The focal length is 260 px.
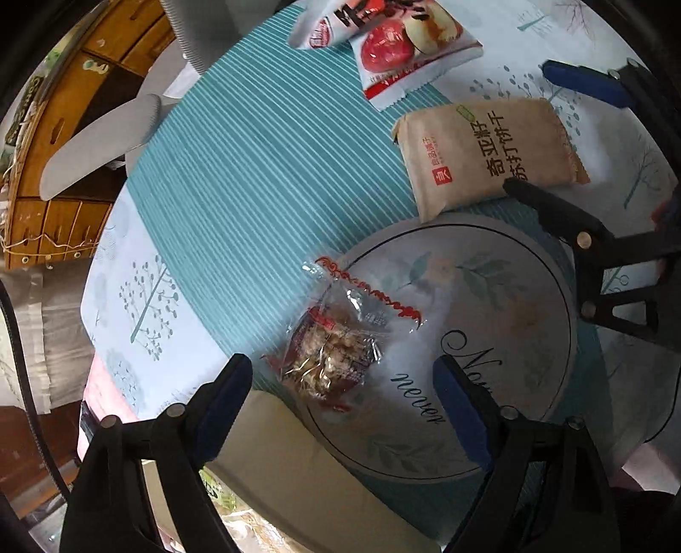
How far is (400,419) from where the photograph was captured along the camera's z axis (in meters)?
0.155

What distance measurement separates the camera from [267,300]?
0.521 feet

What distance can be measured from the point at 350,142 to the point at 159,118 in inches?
7.29

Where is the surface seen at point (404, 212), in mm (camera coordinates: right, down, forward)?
(36, -42, 137)

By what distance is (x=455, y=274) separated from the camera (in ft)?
0.446

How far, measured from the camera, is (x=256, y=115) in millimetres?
142

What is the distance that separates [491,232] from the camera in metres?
0.128

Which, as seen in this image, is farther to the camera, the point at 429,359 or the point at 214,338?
the point at 214,338

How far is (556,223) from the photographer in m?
0.081

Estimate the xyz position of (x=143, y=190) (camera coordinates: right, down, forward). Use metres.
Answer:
(-0.170, -0.085, 0.169)

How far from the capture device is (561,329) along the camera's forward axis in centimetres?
12.6

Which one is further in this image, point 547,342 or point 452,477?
point 452,477

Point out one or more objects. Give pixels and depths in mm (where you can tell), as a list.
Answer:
- clear-wrapped nut snack (336, 340)
- teal ribbed mat (255, 169): 148 mm
- round plate (502, 306): 133 mm
- cracker pack (485, 148): 109 mm

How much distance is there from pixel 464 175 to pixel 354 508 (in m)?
0.227

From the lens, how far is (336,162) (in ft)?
0.455

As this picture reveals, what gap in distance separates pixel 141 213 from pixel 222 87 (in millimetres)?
123

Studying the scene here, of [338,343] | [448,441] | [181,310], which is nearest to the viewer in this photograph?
[338,343]

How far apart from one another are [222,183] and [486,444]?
7.58 inches
